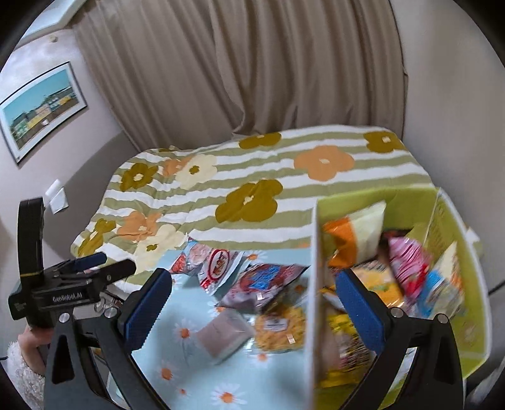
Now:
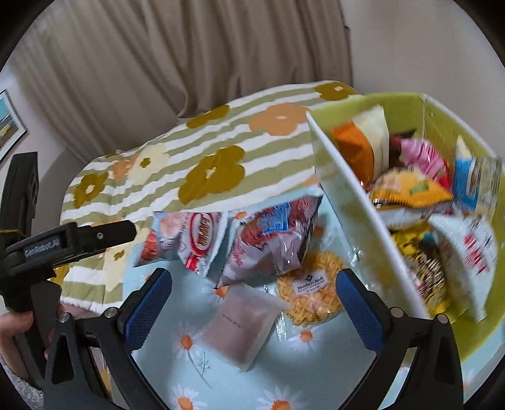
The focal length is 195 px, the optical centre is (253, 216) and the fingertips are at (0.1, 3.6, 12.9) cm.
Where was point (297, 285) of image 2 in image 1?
[267, 323]
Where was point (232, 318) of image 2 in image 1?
[218, 328]
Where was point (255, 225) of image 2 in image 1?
[250, 277]
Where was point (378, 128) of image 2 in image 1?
[371, 225]
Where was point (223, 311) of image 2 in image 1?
[214, 322]
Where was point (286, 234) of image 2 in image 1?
[263, 292]
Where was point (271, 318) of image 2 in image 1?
[244, 337]
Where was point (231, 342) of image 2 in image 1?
[211, 343]
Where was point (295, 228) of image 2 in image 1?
[270, 290]
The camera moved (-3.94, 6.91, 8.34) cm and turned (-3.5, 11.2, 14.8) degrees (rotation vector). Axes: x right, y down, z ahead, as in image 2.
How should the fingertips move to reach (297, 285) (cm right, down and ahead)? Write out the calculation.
Same point in image 1: (267, 323)
Lens distortion: too large to triangulate
Depth ≈ 19.4 cm
Right of the camera ≈ 4.7 cm
Down from the camera ≈ 7.4 cm
From the fingertips = (right, down, depth) - fingertips = (4.7, 7.4, 19.4) - (0.1, 3.6, 12.9) = (4.6, 3.8, 6.5) cm
Would the fingertips close on that exact spot? no
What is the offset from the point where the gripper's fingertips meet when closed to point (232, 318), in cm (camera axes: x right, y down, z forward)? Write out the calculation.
Same point in image 1: (218, 328)
Lens distortion: too large to triangulate
Depth ≈ 18.4 cm
Right of the camera ≈ -2.1 cm
Down from the camera ≈ 10.8 cm
From the fingertips = (right, down, depth) - fingertips = (-2.1, 10.8, 18.4) - (0.1, 3.6, 12.9) = (-2.2, 7.2, 5.5) cm
Would the fingertips close on that exact spot? no
